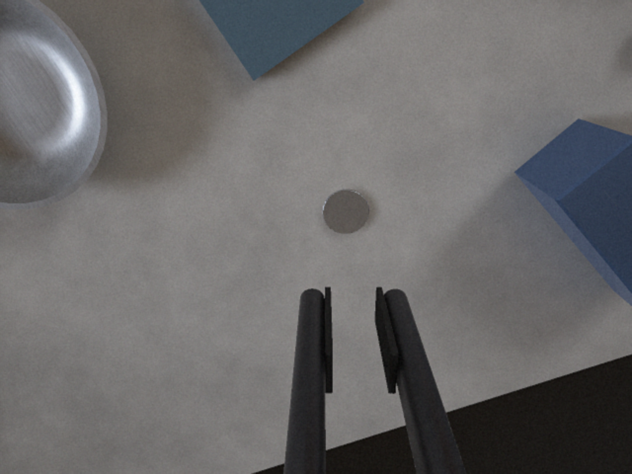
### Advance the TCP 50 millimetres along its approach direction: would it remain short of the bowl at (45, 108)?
yes

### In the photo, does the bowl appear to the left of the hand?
yes

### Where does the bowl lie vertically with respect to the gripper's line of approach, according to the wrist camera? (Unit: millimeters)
up: 53 millimetres

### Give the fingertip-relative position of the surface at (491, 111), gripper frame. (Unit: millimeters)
right: 70 millimetres; up: 51 millimetres; forward: 97 millimetres

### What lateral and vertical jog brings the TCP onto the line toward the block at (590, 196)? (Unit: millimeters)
right: 101 millimetres; up: 22 millimetres

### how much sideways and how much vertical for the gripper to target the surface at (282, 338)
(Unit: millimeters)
left: 33 millimetres; down: 78 millimetres

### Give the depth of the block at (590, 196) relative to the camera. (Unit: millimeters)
201 millimetres

